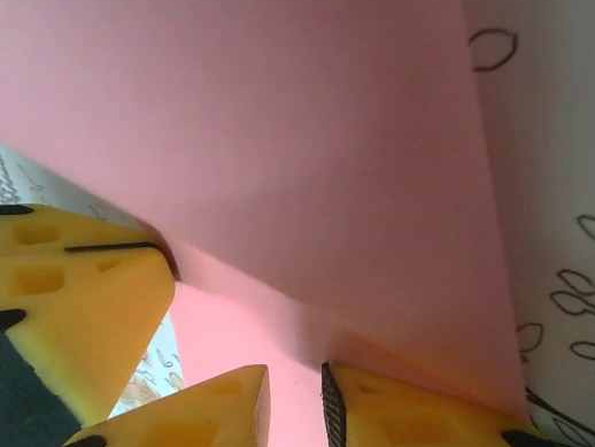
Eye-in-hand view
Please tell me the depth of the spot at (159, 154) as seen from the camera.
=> I'd estimate 9.7 cm.
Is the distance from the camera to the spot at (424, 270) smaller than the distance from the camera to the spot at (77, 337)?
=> Yep
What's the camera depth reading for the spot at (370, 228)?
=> Approximately 6.8 cm.
